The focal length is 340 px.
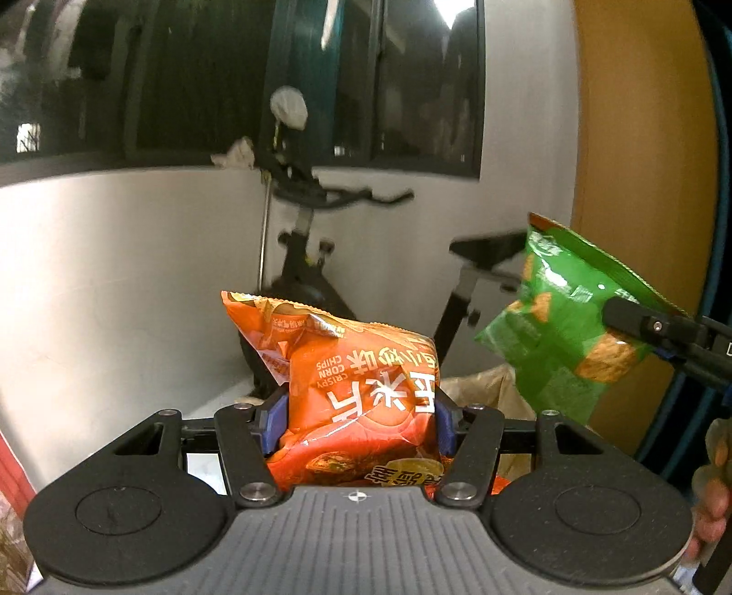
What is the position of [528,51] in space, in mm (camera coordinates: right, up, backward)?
(591, 898, -826)

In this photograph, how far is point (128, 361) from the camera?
96.6 cm

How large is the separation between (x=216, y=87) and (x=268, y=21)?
22.31 inches

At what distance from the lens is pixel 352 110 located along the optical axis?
1350 millimetres

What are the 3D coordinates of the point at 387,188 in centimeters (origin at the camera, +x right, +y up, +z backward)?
(10.8, 44.2, -120.1)

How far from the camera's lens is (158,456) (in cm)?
6.7

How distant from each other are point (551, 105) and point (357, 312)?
1.095 meters

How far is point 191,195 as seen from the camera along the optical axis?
3.610 feet

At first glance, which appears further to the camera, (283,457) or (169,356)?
(169,356)

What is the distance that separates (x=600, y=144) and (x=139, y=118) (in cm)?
135.1

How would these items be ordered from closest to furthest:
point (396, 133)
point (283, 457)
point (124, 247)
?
point (283, 457) < point (124, 247) < point (396, 133)

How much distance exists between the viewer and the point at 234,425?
0.293 ft

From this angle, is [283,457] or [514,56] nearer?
[283,457]

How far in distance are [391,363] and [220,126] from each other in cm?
149.8

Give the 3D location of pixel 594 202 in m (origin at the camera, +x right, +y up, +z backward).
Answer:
(0.402, 0.183, -0.463)

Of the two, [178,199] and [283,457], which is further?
[178,199]

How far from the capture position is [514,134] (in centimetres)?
95.8

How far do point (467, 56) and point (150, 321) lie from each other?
1.482 m

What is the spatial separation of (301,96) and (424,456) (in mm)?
1618

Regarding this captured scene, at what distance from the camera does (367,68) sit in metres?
1.218

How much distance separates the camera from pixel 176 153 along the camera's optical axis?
3.531 feet

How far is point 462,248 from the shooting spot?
0.893m

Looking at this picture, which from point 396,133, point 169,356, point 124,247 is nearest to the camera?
point 124,247
